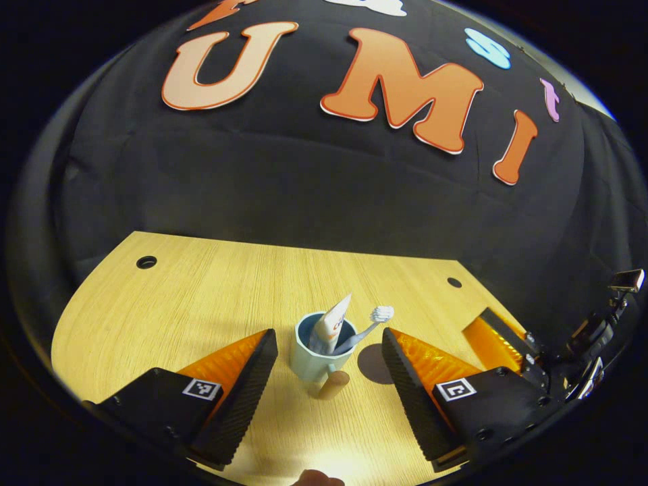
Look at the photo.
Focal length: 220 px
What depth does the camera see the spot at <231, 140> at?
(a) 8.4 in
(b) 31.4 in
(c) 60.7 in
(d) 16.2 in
d

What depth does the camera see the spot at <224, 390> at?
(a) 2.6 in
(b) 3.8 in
a

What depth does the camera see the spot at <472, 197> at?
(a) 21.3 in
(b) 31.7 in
a

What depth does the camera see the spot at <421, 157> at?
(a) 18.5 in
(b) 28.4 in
a

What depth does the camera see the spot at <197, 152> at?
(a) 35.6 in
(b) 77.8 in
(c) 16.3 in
c

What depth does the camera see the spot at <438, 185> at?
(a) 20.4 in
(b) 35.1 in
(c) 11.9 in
a

